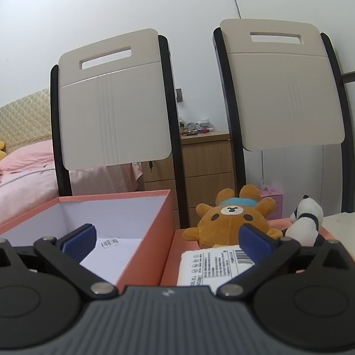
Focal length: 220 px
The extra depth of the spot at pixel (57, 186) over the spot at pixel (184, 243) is 14 cm.
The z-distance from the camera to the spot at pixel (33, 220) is 41 cm.
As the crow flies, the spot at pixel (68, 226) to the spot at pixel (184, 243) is 33 cm.
